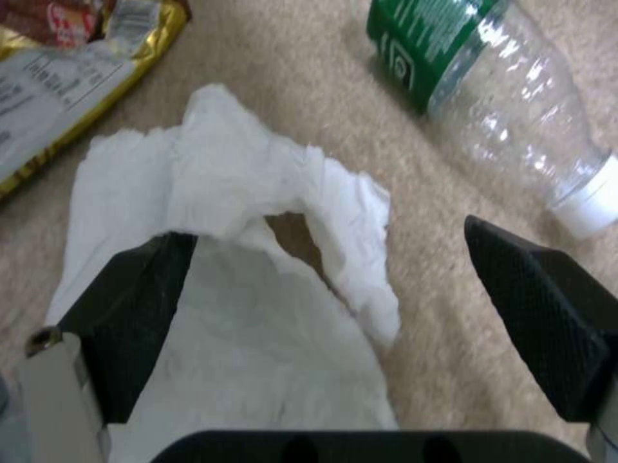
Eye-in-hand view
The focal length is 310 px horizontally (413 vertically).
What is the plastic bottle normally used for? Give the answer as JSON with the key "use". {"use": "holding a drink"}
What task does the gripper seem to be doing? The gripper seems to be reaching down to pick up the crumpled white tissue.
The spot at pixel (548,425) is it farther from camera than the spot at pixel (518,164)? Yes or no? no
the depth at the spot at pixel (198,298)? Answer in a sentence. I'd estimate 124mm.
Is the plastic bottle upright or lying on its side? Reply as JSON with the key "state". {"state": "lying on its side"}
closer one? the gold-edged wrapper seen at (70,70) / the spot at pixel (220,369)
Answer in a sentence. That would be the spot at pixel (220,369).
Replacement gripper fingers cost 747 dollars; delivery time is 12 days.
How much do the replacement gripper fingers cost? The replacement gripper fingers cost 747 dollars.
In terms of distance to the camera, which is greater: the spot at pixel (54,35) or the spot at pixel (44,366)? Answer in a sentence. It's the spot at pixel (54,35).
